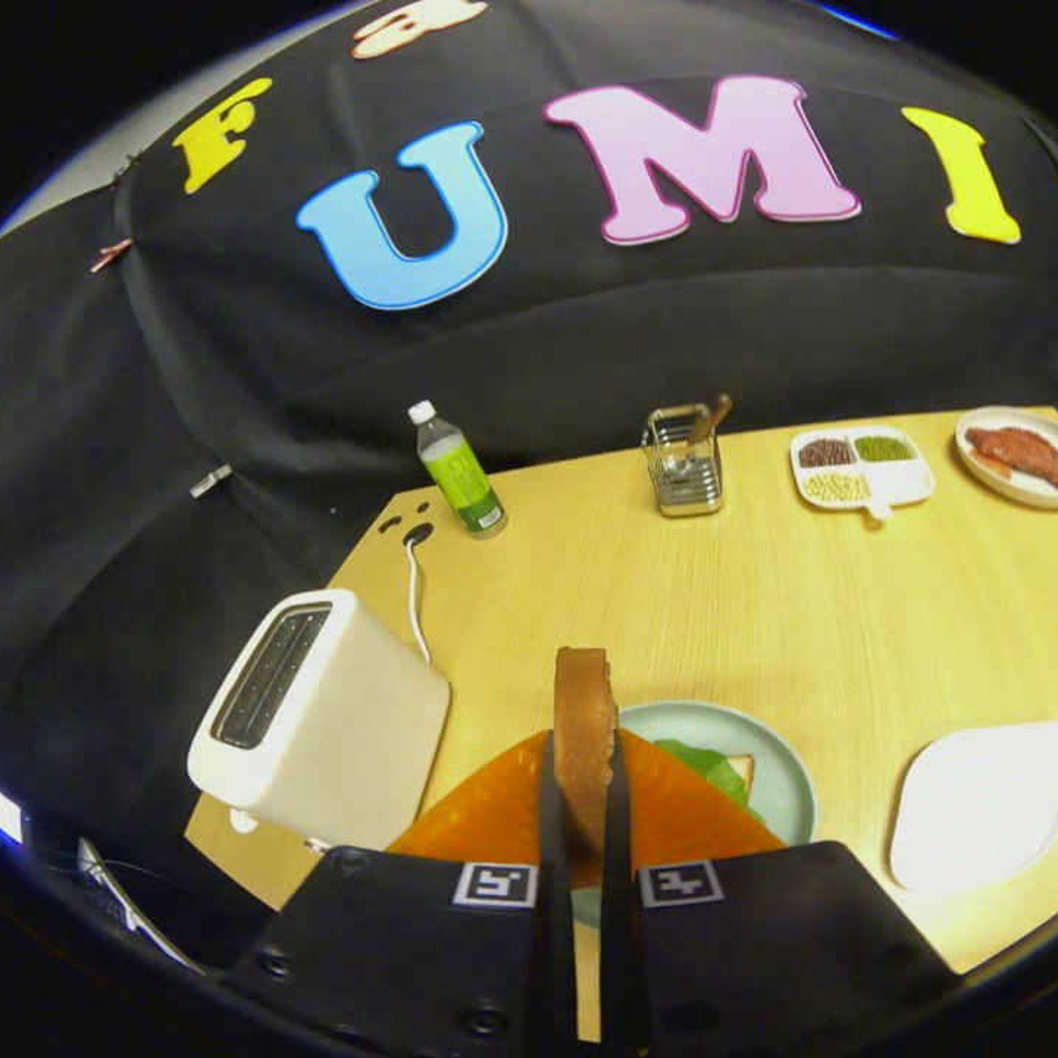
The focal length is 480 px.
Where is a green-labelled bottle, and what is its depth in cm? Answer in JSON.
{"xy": [462, 470], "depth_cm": 59.8}
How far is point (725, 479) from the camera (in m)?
0.578
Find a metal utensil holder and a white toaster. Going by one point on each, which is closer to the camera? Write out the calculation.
Metal utensil holder: pixel (682, 457), depth ≈ 50.4 cm
White toaster: pixel (319, 722), depth ≈ 25.9 cm
Comparison: 25.9 < 50.4
Answer: white toaster
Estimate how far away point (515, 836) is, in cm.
8.4
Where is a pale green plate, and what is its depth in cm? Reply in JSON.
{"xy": [782, 758], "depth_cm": 28.2}
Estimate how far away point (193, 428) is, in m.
0.782
